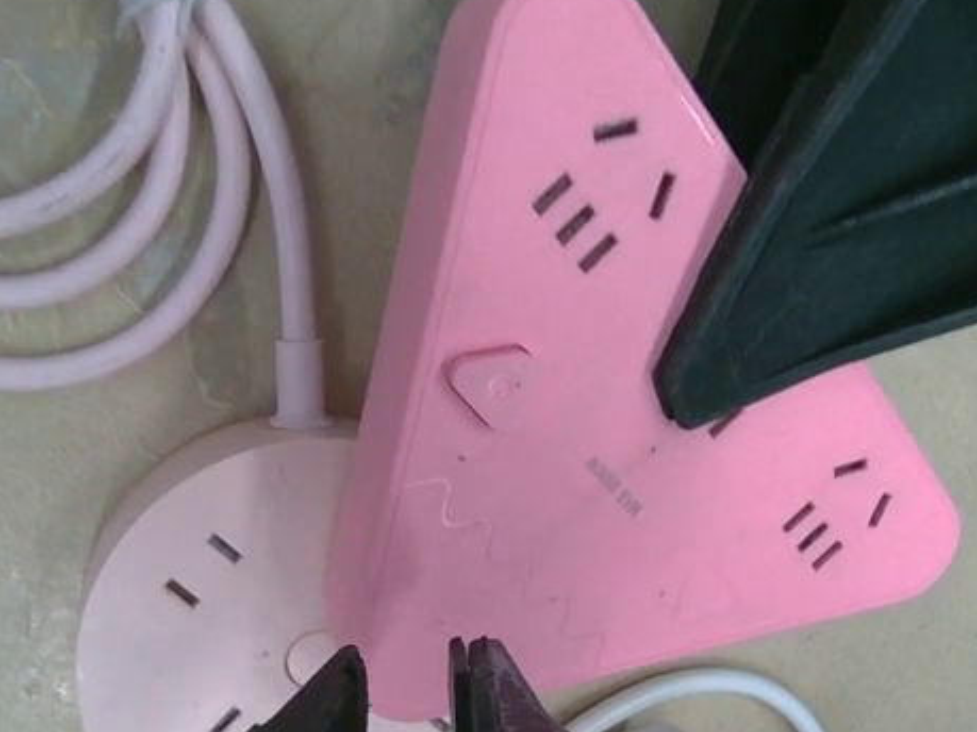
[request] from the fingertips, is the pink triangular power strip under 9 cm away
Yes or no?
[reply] yes
